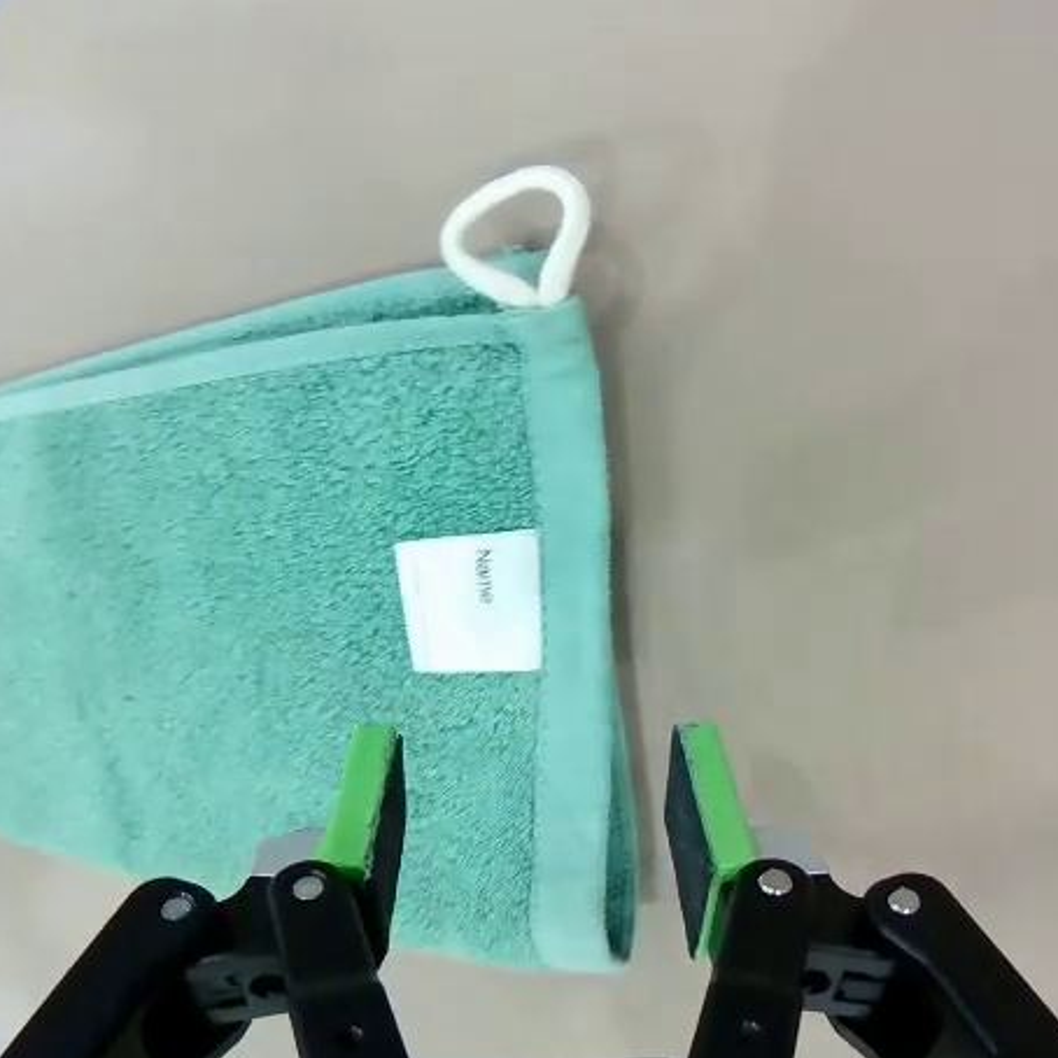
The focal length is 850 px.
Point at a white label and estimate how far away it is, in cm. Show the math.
Position in the image: (469, 588)
Edges: (465, 537), (475, 669)
Apparent span = sqrt((475 - 465)**2 + (669 - 537)**2) = 132 px
Physical span ~ 3.2 cm
Depth = focal length * physical span / apparent span = 850 * 3.2 / 132 = 20.6 cm
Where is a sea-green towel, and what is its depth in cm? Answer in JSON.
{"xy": [122, 576], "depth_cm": 23.7}
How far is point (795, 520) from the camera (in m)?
0.170
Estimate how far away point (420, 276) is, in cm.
18.1
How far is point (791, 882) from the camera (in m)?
0.097
